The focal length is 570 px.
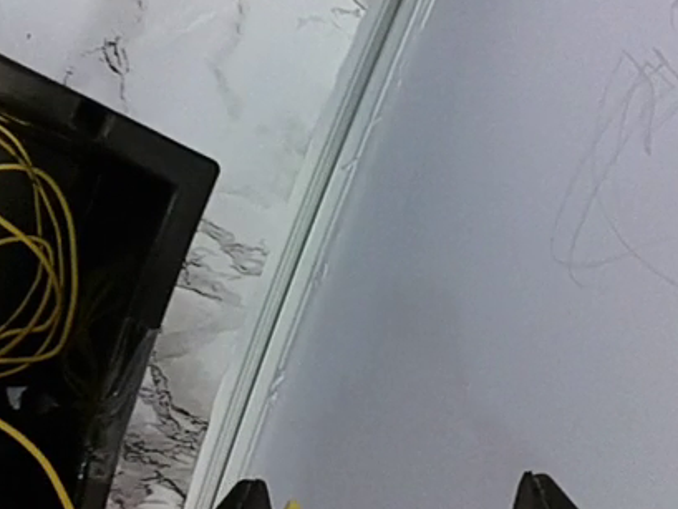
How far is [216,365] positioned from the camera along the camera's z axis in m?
0.231

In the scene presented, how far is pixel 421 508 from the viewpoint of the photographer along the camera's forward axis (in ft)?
0.693

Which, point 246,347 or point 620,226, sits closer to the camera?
point 620,226

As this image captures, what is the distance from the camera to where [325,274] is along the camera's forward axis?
301 mm

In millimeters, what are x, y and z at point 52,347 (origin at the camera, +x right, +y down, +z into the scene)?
(-99, 33, 180)

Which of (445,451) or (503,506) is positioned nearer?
(503,506)

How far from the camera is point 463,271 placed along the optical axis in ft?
0.767

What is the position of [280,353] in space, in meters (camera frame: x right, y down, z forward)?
(-0.031, 0.053, 0.301)

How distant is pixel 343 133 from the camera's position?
308 millimetres

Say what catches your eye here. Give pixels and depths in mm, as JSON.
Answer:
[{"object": "white side wall", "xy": [619, 153], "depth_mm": 193}]

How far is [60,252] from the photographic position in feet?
0.565

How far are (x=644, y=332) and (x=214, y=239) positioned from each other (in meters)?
0.161

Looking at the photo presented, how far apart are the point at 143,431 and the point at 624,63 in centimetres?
24.4

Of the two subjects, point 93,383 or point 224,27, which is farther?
point 224,27

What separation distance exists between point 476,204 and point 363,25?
0.101 meters

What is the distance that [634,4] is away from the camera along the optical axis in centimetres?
20.3

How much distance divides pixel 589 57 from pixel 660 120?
4.9cm

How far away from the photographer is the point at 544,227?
21.0 cm
